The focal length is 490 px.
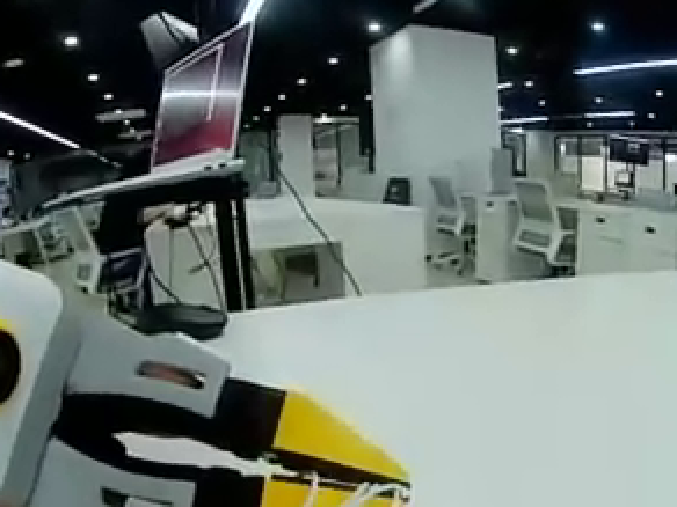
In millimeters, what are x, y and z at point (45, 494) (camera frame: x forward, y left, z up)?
(134, 104, -79)

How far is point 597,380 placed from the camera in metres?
0.377

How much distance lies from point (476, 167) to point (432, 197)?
23.29 inches

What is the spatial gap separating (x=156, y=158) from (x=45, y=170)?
19.682ft

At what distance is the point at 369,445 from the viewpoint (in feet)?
0.560

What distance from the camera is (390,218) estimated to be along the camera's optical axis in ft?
7.866

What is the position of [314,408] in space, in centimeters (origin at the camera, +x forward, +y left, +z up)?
(17.5, 0.9, -5.7)

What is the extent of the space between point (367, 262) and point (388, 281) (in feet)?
0.487

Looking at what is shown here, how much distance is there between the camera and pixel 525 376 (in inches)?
15.56

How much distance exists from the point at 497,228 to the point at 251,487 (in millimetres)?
4141

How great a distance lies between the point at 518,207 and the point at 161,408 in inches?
155.98

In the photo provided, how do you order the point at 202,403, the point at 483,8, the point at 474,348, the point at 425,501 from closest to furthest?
the point at 202,403, the point at 425,501, the point at 474,348, the point at 483,8

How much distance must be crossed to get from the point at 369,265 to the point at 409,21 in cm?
402.0

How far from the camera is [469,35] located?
5197 mm

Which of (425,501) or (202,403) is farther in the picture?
(425,501)

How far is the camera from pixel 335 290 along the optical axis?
8.246 feet

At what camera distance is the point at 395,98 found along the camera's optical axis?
5394 millimetres

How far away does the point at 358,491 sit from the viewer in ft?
0.534

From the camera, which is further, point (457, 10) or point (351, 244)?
point (457, 10)

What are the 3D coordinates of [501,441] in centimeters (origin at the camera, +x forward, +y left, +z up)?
(29.1, -10.9, -11.9)

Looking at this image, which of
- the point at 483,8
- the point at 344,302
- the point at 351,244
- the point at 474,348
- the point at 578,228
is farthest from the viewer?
the point at 483,8

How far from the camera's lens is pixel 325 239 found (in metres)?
2.300

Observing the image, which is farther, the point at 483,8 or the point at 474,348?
the point at 483,8
